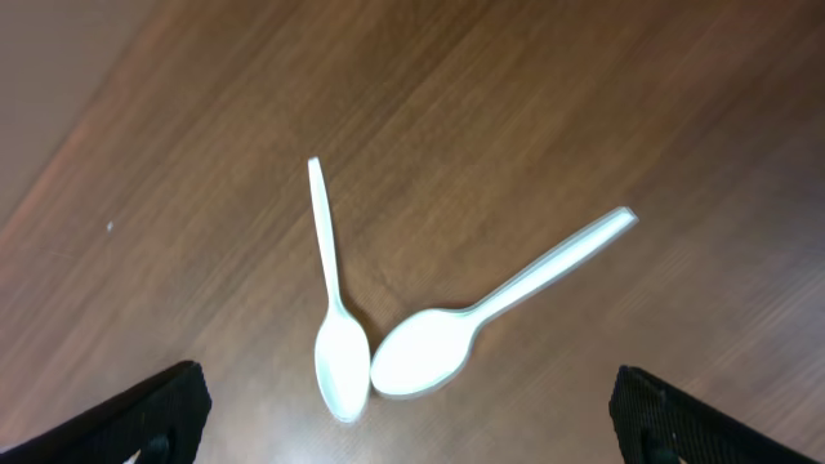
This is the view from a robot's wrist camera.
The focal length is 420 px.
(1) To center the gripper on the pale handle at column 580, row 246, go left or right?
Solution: That's right.
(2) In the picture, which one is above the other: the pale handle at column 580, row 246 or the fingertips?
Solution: In the picture, the pale handle at column 580, row 246 is above the fingertips.
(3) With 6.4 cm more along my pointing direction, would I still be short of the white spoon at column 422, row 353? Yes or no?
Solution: Yes
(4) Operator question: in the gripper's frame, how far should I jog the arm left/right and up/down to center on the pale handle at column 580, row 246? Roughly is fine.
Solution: You'd move 9 cm to the right and 3 cm down.
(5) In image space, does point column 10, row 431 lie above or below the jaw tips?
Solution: In the image, point column 10, row 431 is below the jaw tips.
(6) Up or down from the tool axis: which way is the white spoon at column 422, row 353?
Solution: Move down.
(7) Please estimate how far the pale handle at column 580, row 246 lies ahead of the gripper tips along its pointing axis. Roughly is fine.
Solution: 13 cm along the approach axis.
